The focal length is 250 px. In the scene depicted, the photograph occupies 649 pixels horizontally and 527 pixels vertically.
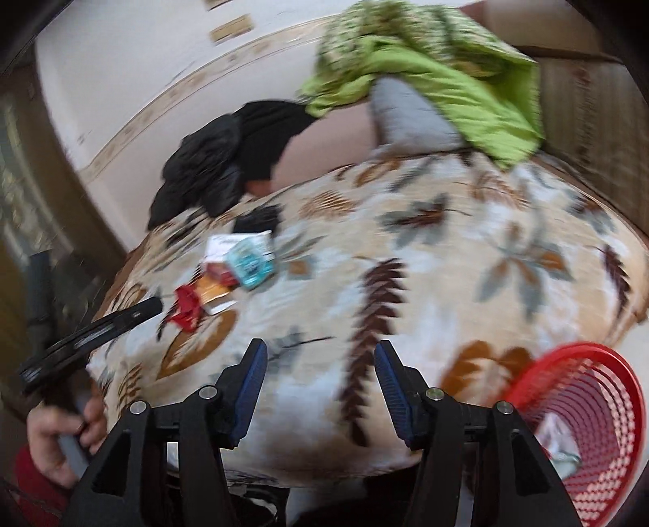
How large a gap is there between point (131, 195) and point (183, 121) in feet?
1.628

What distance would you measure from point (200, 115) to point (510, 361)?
123.1cm

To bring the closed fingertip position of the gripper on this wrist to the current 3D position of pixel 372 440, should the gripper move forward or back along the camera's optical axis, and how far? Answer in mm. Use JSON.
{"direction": "forward", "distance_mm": 63}

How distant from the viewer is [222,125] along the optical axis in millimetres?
684

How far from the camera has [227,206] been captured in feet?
2.362

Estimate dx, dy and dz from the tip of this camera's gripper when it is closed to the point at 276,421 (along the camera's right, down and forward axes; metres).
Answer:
(-0.045, 0.107, 0.092)

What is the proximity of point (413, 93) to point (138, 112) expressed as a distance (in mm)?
1152

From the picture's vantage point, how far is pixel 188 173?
2.377ft

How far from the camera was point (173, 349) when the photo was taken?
0.338 metres

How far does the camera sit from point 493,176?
37.3 cm

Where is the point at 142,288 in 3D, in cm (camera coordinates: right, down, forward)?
(-48.3, 2.3, 55.4)

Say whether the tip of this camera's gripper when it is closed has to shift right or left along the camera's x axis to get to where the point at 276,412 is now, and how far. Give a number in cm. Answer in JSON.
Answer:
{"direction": "left", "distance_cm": 4.5}

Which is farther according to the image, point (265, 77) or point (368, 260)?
point (265, 77)

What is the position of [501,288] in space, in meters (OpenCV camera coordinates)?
(0.204, 0.009, 0.227)

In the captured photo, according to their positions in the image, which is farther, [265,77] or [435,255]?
[265,77]

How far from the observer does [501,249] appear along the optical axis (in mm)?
262

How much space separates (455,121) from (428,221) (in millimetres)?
385

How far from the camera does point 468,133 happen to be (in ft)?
1.526

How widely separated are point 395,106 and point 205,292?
66.0 cm

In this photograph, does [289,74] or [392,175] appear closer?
[392,175]

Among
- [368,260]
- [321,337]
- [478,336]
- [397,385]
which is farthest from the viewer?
[368,260]

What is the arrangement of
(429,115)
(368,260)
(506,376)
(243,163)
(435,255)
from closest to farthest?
(506,376) < (435,255) < (368,260) < (429,115) < (243,163)

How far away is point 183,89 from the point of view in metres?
0.713

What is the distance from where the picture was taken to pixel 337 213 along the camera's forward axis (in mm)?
479

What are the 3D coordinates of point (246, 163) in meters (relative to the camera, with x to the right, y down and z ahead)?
(-0.240, -0.382, 0.728)

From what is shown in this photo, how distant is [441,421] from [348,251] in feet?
1.080

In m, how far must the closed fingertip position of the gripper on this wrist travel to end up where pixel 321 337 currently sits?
0.145
